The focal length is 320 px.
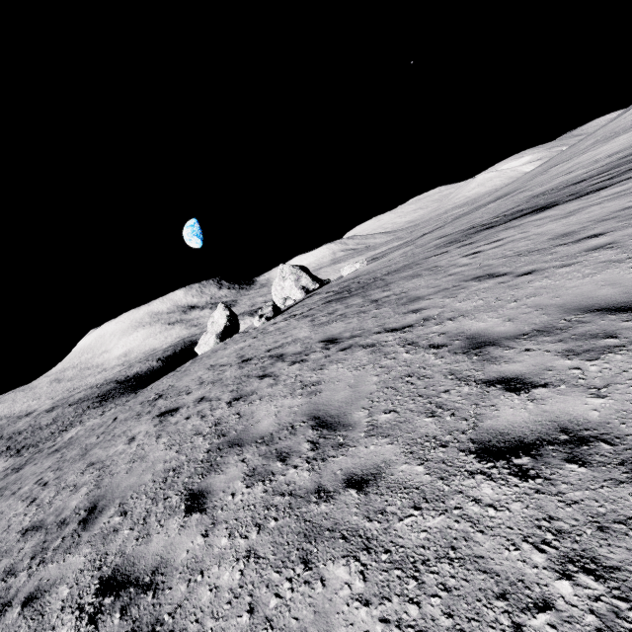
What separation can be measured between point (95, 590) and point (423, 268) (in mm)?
12342

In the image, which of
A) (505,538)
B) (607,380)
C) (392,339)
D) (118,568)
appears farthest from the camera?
(392,339)

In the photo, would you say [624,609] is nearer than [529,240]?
Yes

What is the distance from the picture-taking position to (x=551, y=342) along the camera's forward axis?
3.96m

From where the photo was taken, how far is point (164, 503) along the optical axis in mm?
4387

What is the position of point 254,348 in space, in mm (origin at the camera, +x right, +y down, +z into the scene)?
(-2635, 1370, 13492)

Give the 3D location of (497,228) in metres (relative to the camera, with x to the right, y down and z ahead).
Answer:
(7.86, -3.79, 13.71)

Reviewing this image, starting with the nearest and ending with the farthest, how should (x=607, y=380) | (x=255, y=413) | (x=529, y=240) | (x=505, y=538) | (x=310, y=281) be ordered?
(x=505, y=538) → (x=607, y=380) → (x=255, y=413) → (x=529, y=240) → (x=310, y=281)

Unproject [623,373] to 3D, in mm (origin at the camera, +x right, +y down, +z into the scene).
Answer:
(2905, 546, 2984)

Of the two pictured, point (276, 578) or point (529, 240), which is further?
point (529, 240)

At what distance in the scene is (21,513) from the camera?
685 cm

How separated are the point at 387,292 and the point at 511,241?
414 centimetres

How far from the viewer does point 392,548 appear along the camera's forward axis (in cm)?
238

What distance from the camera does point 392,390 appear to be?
14.8 feet

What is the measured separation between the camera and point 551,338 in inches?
159

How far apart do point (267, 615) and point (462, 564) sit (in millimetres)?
1461

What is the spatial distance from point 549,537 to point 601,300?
3.77m

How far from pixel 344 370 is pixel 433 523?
11.8 ft

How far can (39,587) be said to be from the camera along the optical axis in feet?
12.6

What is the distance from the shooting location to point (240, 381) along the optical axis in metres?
8.77

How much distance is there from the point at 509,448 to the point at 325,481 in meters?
1.80

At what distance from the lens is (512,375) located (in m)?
3.67

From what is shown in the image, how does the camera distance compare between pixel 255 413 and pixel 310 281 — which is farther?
pixel 310 281
